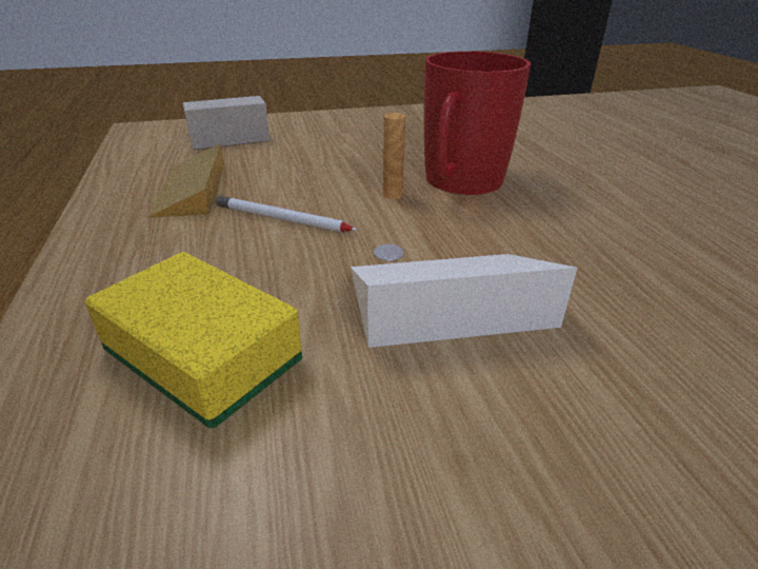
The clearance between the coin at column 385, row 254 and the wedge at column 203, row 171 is 17.0 cm.
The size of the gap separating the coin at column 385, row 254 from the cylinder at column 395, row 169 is 9.3 cm.
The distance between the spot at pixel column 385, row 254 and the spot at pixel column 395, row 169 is 11.5 cm.
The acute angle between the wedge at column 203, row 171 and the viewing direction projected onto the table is 8 degrees.
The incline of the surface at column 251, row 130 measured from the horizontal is 90 degrees.
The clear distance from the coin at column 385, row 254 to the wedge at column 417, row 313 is 0.3 cm.
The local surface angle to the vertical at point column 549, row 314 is 0 degrees.
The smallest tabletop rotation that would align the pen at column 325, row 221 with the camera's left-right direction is 23 degrees.
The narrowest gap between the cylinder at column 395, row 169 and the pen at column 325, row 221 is 7.6 cm.
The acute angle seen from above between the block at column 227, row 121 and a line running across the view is 22 degrees.
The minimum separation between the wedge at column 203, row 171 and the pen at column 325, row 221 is 0.5 cm.
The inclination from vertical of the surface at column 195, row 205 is 0 degrees.
